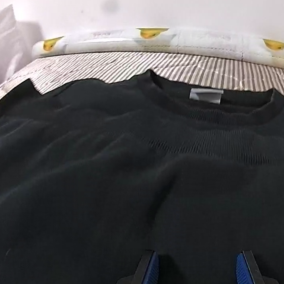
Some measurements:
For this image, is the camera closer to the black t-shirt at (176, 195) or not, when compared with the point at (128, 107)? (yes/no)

yes

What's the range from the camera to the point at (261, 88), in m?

about 0.339 metres

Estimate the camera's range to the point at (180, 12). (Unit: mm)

about 460 millimetres

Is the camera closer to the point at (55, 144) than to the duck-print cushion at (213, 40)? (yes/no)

yes

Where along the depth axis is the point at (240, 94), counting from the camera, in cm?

about 27.4 centimetres

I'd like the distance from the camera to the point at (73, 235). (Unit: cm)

about 13.5 centimetres

